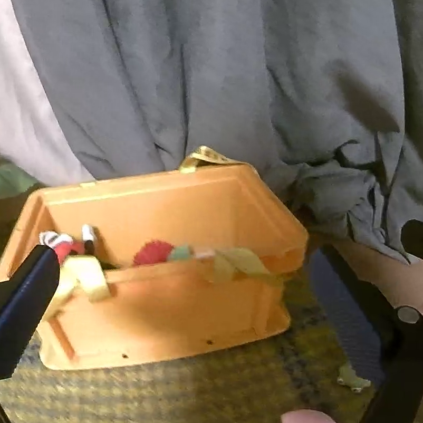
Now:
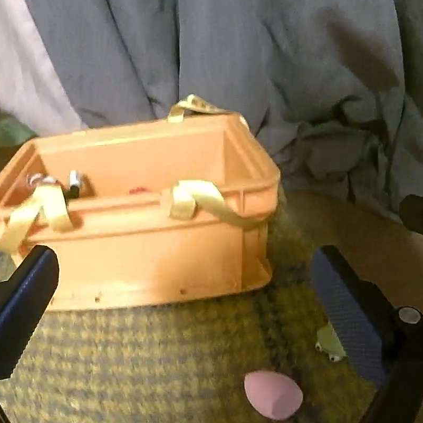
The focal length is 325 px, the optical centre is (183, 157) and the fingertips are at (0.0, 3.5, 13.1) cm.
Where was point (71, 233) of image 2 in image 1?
[107, 302]
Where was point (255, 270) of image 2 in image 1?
[275, 317]
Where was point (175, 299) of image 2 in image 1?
[202, 350]
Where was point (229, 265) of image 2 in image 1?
[251, 313]
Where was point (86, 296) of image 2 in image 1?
[113, 353]
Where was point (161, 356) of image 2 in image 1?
[198, 405]
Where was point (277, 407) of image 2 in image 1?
out of view
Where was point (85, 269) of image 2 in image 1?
[113, 330]
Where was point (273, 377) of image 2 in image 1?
[308, 413]
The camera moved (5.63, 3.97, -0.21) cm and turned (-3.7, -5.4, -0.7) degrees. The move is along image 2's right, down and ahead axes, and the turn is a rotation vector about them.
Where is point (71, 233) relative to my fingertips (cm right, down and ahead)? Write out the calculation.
Match in image 1: (107, 302)
Lens distortion: significant, but it mostly cancels in the depth
With the camera's turn undone = (107, 302) rotated by (3.7, 5.4, 0.7) degrees = (139, 275)
Shift in x = 139 - 71 = 68 px
Pixels from centre = 139 - 183 = -44 px
Depth = (focal length * move right - pixels from centre * move ahead) / shift = (325 * 5.63 - (-44) * (-0.21)) / 68 = (1829.75 - 9.24) / 68 = 1820.51 / 68 = 26.8 cm
Right of the camera ~ -9.8 cm
Down from the camera ~ 6.7 cm
From the fingertips = (right, down, depth) - fingertips = (-9.8, 6.7, 26.8) - (0.0, 3.5, 13.1) = (-9.8, 3.2, 13.7) cm
Between the fingers? no
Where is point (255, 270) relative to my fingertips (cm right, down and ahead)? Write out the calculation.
Match in image 1: (275, 317)
Lens distortion: too large to triangulate
Estimated depth ~ 32.9 cm
Right of the camera ~ 7.7 cm
Down from the camera ~ 12.2 cm
From the fingertips = (right, down, depth) - fingertips = (7.7, 12.2, 32.9) - (0.0, 3.5, 13.1) = (7.7, 8.7, 19.8) cm
Between the fingers? no
